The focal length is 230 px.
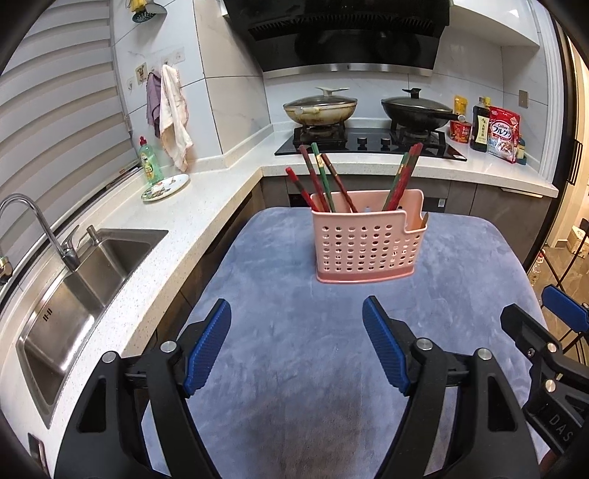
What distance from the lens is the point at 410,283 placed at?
36.7 cm

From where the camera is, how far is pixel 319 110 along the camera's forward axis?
752 millimetres

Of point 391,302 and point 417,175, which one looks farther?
point 417,175

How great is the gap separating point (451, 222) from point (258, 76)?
1.133 meters

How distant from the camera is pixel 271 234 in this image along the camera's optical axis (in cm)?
53.0

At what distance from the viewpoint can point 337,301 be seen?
1.193 feet

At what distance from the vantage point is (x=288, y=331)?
0.329m

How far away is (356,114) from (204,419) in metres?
1.341

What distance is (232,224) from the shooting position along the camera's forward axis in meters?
0.602

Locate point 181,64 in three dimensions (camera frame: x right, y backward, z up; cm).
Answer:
(-40.2, -54.7, 61.7)

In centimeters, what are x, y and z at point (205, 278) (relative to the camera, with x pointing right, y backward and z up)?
(-21.1, -49.8, -9.1)

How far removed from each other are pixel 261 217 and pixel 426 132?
803mm

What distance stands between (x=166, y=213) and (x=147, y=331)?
15.09 inches

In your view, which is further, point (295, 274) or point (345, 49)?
point (345, 49)

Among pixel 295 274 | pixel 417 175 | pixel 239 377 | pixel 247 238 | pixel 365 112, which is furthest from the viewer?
pixel 365 112

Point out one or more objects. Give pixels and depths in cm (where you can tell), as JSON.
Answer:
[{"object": "pink perforated holder", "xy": [368, 243], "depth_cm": 33.2}, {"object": "tap", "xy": [44, 228]}, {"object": "dish-soap bottle", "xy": [150, 162], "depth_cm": 78.4}, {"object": "plate", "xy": [166, 187], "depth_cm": 73.5}, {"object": "cloth-covered table", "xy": [294, 369], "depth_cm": 28.0}, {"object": "steel sink", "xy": [84, 290]}]

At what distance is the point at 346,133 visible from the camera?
38.46 inches

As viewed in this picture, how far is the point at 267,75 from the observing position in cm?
97.7
